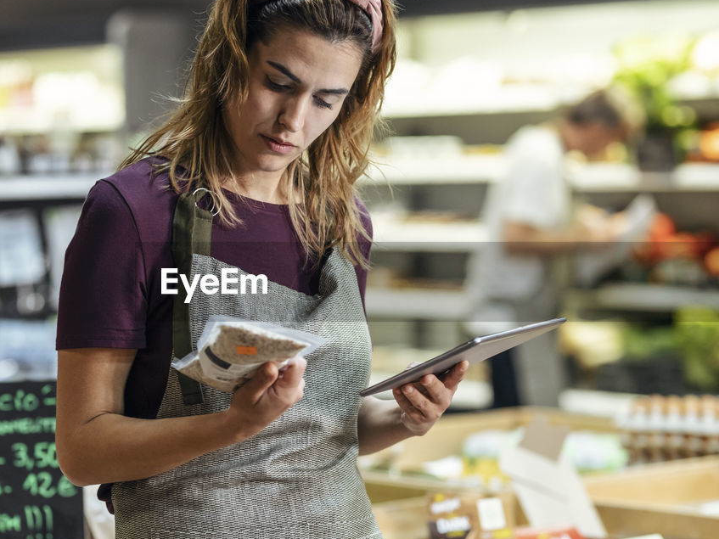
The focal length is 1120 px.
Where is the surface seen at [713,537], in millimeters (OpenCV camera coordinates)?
(696, 529, 2251)

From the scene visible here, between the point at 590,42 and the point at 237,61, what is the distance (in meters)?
5.10

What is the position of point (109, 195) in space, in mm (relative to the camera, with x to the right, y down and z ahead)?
(-272, -81, 1215)

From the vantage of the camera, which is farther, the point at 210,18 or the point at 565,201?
the point at 565,201

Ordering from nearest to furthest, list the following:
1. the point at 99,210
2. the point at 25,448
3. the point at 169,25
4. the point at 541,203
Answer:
the point at 99,210
the point at 25,448
the point at 541,203
the point at 169,25

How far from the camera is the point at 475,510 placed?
2.03 meters

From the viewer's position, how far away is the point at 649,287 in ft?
18.0

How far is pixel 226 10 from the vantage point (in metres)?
1.28

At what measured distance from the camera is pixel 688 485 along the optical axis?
2771mm

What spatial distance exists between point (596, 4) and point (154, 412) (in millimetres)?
4391

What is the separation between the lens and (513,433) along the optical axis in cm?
348

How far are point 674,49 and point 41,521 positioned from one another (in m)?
4.23

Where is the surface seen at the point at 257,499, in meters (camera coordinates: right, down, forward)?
(-0.11, 0.26, 1.25)

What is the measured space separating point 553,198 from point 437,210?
1.64 m

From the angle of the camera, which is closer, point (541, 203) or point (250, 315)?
point (250, 315)

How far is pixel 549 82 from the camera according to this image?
5.77 meters

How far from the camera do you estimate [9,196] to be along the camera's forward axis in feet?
14.4

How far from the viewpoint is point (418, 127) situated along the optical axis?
658 cm

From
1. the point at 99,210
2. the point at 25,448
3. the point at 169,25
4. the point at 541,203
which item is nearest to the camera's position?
the point at 99,210

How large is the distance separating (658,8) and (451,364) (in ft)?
15.2

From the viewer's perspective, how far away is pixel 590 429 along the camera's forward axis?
353 cm

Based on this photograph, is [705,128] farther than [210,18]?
Yes

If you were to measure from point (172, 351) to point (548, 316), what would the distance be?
4.20 metres
